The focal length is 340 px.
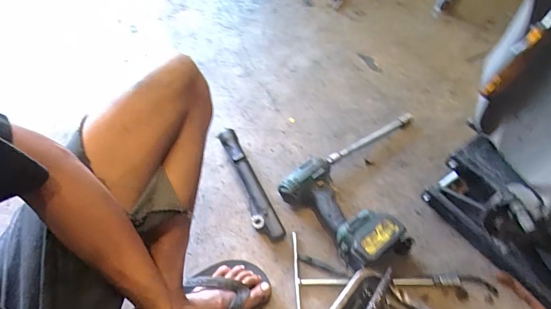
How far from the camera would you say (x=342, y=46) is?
1068 millimetres

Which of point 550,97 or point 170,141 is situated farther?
point 550,97

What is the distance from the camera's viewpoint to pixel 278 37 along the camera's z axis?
3.591 feet

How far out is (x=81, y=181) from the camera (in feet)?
1.200

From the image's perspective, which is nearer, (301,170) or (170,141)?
(170,141)

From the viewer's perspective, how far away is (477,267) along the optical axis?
681 mm

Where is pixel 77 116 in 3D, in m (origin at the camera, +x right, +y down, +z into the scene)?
(-0.839, -0.162, 1.449)

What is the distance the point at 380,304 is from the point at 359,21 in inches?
33.65

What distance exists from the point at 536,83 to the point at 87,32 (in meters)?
1.398

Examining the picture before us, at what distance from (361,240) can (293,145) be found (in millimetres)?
320

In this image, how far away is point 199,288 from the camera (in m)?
0.597

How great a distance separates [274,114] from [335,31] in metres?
0.355

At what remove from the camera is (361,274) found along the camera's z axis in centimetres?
61.7

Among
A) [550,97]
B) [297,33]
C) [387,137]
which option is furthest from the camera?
[297,33]

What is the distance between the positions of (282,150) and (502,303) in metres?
0.544

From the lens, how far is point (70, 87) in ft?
4.754

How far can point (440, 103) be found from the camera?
913 millimetres

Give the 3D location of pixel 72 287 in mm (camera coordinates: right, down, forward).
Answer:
(-234, 153, 388)

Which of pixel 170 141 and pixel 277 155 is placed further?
pixel 277 155

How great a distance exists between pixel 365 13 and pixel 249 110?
535 mm

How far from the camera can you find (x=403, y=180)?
779mm

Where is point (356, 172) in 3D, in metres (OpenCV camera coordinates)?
(0.188, 0.041, 0.794)

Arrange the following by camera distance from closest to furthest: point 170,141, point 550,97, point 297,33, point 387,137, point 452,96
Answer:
1. point 170,141
2. point 550,97
3. point 387,137
4. point 452,96
5. point 297,33
